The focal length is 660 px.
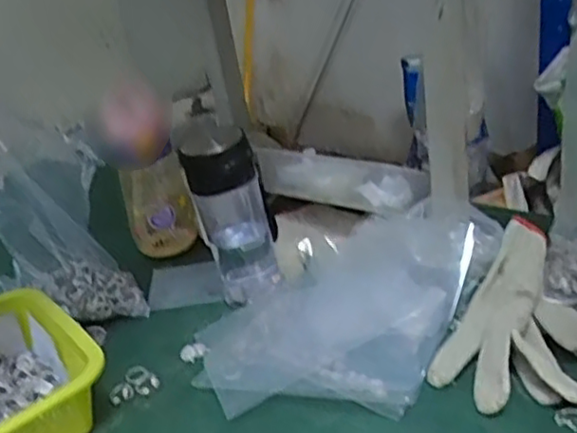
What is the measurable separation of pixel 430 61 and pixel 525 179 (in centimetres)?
101.3

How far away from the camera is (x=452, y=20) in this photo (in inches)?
25.91

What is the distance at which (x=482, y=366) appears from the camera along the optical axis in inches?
21.32

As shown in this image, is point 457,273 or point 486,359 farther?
point 457,273

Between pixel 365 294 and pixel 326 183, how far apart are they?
18.6 centimetres

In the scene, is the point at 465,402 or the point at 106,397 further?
the point at 106,397

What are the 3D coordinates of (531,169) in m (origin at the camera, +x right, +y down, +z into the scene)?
(0.643, -0.124, 1.741)

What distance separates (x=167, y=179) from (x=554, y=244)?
43.5 centimetres

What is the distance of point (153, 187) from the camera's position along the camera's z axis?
78.9 centimetres

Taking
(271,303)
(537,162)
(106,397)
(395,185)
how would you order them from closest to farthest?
(106,397), (271,303), (395,185), (537,162)

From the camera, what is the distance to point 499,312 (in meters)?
0.575

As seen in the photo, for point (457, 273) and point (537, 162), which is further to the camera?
point (537, 162)

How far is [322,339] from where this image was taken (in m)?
0.621

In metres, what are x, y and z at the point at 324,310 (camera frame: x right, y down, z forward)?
(0.035, 0.091, 0.646)

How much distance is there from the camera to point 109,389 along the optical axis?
0.614 metres

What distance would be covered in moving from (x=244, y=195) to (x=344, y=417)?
233 millimetres

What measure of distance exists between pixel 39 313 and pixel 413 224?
380 mm

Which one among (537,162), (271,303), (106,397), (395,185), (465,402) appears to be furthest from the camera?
(537,162)

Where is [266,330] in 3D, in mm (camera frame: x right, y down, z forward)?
(-21, 110, 641)

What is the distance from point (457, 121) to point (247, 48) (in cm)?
203.6

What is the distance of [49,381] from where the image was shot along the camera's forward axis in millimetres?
594

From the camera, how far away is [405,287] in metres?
0.620

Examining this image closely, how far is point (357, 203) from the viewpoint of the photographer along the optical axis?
0.762m
